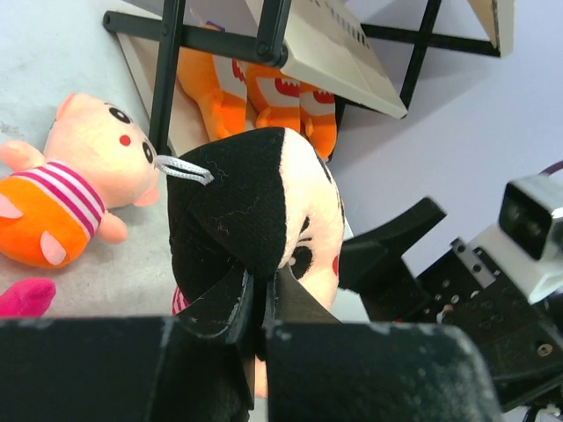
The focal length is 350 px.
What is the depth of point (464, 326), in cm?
21.4
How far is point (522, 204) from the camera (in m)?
0.212
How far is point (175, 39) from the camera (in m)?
0.400
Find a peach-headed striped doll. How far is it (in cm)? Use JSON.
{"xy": [94, 167], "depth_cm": 30.1}
